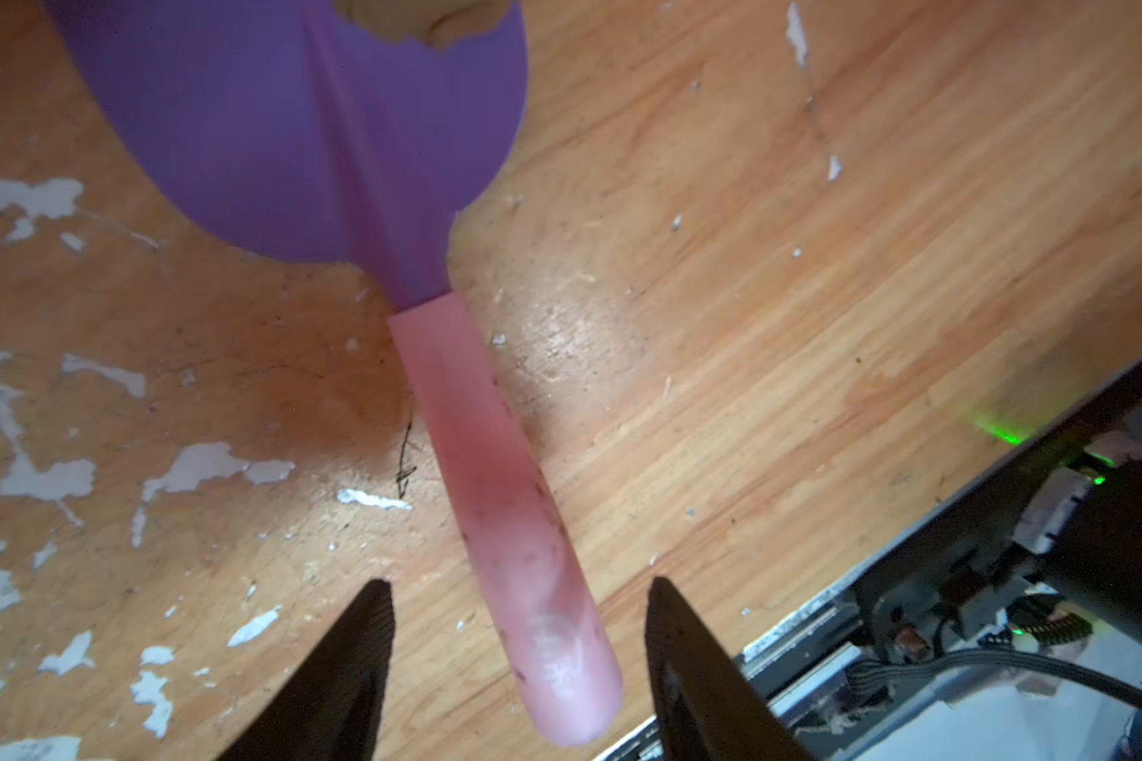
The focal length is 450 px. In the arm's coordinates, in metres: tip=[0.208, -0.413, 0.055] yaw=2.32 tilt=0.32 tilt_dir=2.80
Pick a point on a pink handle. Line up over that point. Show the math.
Pink handle: pixel (537, 596)
Where the gripper would land: (512, 602)
Offset right in the image ≈ 0.005 m
Offset up in the image ≈ 0.002 m
Image right, in the arm's axes = (cos(yaw), sin(yaw)) = (cos(2.32), sin(2.32)) = (-0.681, 0.732)
Image up, in the arm's axes = (-sin(yaw), cos(yaw)) = (-0.732, -0.681)
Move = offset right * image right + offset up * image up = 0.005 * (-0.681, 0.732) + 0.002 * (-0.732, -0.681) = (-0.005, 0.002) m
New position = tip + move = (0.208, -0.413) + (-0.005, 0.002) = (0.203, -0.411) m
Distance to move = sqrt((-0.005)^2 + 0.002^2) = 0.005 m
Lined up already (within 0.02 m)? 0.005 < 0.02, so yes
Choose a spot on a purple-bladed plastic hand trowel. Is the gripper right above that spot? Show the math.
Purple-bladed plastic hand trowel: pixel (321, 140)
Where the gripper would land: (512, 602)
Offset right in the image ≈ -0.029 m
Offset up in the image ≈ 0.087 m
Image right, in the arm's axes = (cos(yaw), sin(yaw)) = (cos(2.32), sin(2.32)) = (-0.681, 0.732)
Image up, in the arm's axes = (-sin(yaw), cos(yaw)) = (-0.732, -0.681)
Move = offset right * image right + offset up * image up = -0.029 * (-0.681, 0.732) + 0.087 * (-0.732, -0.681) = (-0.044, -0.080) m
New position = tip + move = (0.208, -0.413) + (-0.044, -0.080) = (0.164, -0.493) m
Distance to move = sqrt((-0.044)^2 + (-0.080)^2) = 0.091 m
Lined up (within 0.02 m)? 0.091 >= 0.02, so no
